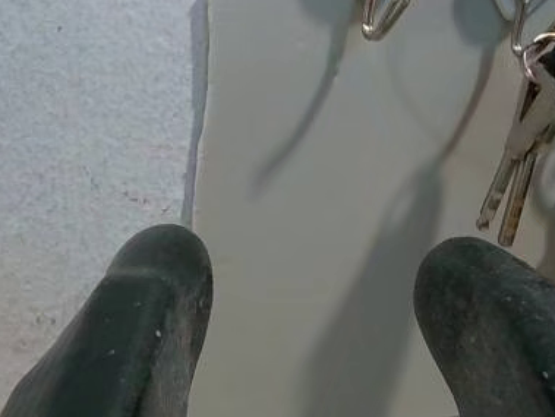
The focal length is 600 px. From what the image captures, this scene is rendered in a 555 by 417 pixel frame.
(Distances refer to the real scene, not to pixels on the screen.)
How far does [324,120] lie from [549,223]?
4.69 inches

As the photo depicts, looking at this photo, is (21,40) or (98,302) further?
(21,40)

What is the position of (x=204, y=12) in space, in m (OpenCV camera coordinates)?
(-0.022, -0.059, 0.178)

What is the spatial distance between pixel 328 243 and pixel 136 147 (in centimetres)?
7.8

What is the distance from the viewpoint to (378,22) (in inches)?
7.77

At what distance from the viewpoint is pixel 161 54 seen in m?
0.178

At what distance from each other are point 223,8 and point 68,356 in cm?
13.9

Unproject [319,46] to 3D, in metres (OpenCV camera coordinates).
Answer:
(0.014, -0.053, 0.194)

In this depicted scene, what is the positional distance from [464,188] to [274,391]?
109mm

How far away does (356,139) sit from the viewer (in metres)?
0.209

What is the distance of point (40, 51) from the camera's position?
165 mm

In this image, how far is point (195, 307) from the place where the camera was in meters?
0.086

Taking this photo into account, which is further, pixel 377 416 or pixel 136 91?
pixel 377 416

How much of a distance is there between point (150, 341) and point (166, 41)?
0.427 feet

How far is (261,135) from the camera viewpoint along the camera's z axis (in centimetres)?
19.6

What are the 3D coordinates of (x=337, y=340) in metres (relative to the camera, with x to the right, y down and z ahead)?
(0.023, 0.052, 0.234)

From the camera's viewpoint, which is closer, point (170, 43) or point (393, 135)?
point (170, 43)

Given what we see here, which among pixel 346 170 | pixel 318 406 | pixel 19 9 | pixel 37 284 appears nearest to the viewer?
pixel 19 9

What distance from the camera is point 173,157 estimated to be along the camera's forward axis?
18.9cm

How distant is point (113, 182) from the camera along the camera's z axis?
0.606ft

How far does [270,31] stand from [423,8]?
0.056 metres

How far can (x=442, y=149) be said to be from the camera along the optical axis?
22.4 cm

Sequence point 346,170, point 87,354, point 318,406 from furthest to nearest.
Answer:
point 318,406 > point 346,170 > point 87,354
